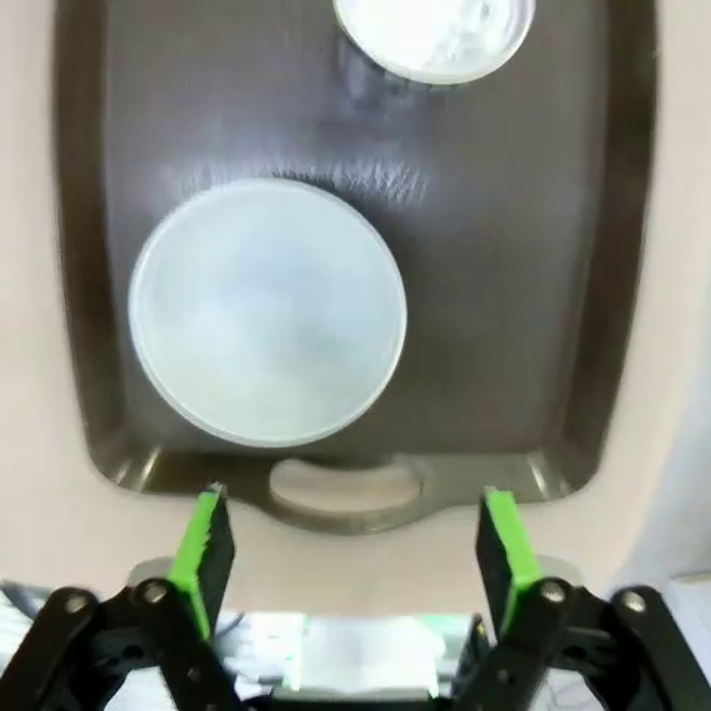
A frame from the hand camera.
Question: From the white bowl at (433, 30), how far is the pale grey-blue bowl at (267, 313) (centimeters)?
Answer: 16.1 centimeters

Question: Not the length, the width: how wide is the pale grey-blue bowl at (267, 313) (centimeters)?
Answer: 11.5 centimeters

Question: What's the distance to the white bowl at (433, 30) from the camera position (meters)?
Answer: 0.213 meters

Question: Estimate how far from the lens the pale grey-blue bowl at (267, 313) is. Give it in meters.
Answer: 0.267 meters

